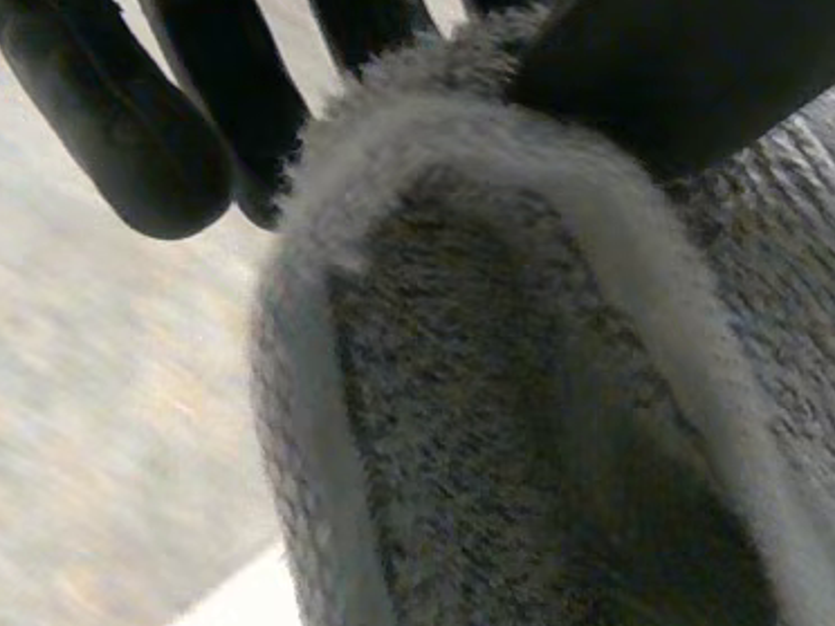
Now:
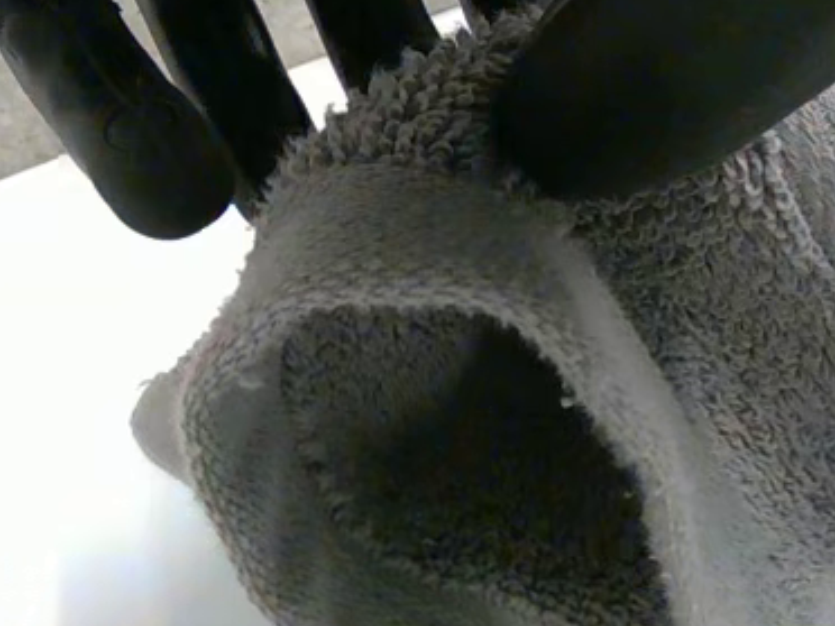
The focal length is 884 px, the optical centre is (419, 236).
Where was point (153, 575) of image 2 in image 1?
out of view
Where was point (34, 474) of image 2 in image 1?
out of view
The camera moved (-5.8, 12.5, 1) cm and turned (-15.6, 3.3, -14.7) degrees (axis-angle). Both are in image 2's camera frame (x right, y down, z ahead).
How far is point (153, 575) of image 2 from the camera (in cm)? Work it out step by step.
In image 1: out of view, so can't triangulate
Estimated depth ≈ 21.6 cm
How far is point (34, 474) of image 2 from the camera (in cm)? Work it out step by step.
In image 1: out of view, so can't triangulate
Estimated depth ≈ 26.8 cm
